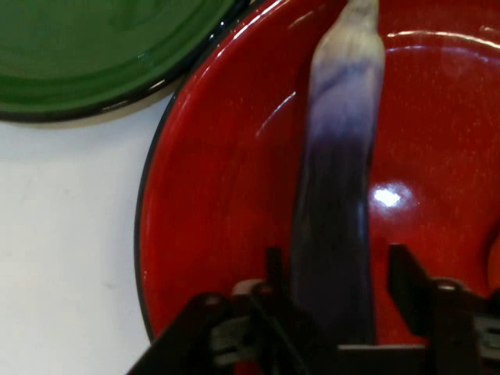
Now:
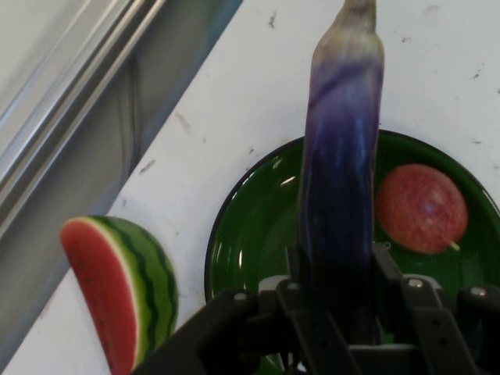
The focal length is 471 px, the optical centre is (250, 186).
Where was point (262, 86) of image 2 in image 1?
out of view
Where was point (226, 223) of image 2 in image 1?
out of view
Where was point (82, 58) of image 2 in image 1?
out of view
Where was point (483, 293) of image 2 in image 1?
on the gripper
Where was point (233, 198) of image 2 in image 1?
out of view
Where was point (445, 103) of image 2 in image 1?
out of view
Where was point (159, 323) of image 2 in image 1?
out of view
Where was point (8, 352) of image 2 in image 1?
out of view
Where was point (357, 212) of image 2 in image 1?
moved
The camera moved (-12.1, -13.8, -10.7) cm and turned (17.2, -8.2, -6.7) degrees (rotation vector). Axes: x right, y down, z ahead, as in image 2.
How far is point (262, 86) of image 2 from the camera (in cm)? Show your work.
Match in image 1: out of view, so can't triangulate
Depth ≈ 44.3 cm
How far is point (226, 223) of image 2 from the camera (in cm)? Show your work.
Match in image 1: out of view, so can't triangulate
Depth ≈ 39.1 cm
